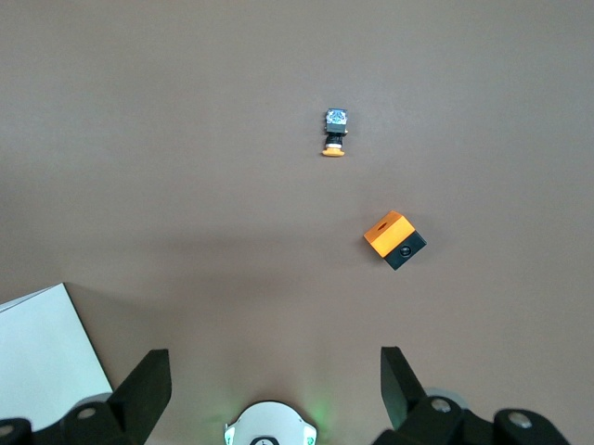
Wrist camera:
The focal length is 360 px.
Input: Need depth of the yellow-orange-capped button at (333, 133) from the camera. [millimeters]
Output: 622 mm
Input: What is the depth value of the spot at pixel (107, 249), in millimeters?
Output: 685 mm
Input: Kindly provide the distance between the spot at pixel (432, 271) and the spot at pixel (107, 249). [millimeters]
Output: 623 mm
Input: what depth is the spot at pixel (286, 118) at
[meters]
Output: 0.639 m
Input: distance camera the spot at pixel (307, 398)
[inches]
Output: 28.9 in
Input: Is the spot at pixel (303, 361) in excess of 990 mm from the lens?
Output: no
